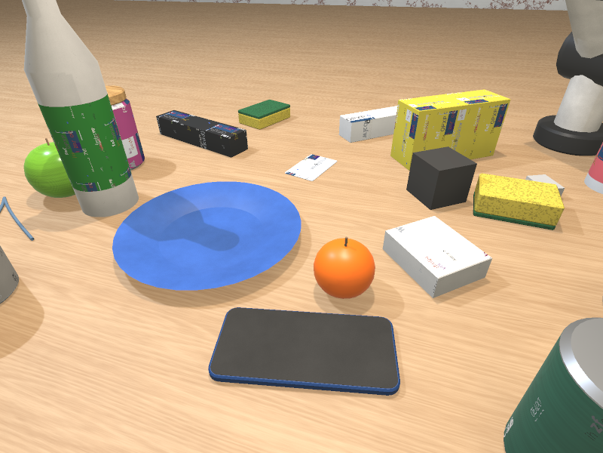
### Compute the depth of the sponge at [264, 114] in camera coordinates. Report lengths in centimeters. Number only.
76.0

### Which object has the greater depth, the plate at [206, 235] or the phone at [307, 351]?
plate

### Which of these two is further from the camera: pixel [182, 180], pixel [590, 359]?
pixel [182, 180]

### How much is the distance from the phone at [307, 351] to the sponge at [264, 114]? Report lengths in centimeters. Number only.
55.9

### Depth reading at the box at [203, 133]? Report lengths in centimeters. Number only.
67.1

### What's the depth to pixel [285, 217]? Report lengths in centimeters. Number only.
47.9

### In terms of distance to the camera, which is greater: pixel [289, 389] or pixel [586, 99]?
pixel [586, 99]

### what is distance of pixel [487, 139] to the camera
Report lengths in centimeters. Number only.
63.2

